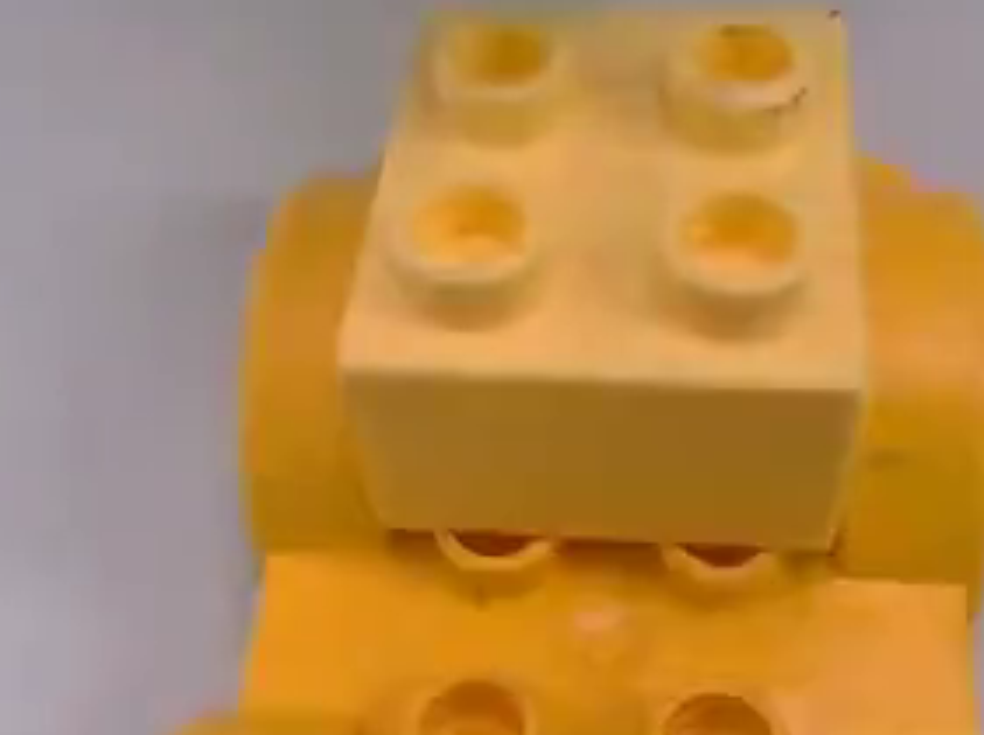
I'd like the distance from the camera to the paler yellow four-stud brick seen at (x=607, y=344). 85 mm
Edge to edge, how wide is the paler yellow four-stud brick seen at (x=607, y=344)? 33 mm
